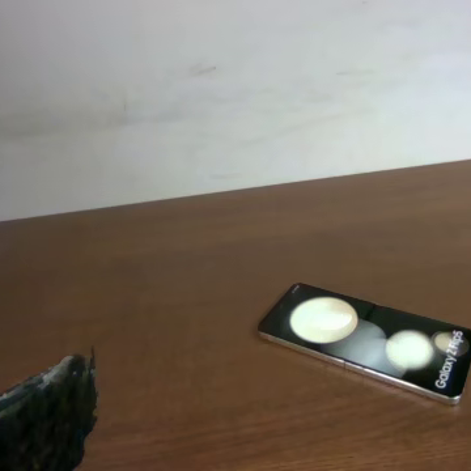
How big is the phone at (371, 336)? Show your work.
Physical size ≈ 16.6 cm
Opposite edges: (275, 305), (469, 369)
Size in the image = √((469 − 275)² + (369 − 305)²) = 204 px
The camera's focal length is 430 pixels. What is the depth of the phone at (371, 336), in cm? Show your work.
Depth = focal length × physical size ÷ size in the image = 430 × 16.6 ÷ 204 = 35.0 cm
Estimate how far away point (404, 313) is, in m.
0.354
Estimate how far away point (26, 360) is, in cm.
35.8
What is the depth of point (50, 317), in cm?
40.7
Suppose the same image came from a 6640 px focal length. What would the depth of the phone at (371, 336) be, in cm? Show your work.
Depth = focal length × physical size ÷ size in the image = 6640 × 16.6 ÷ 204 = 540.3 cm
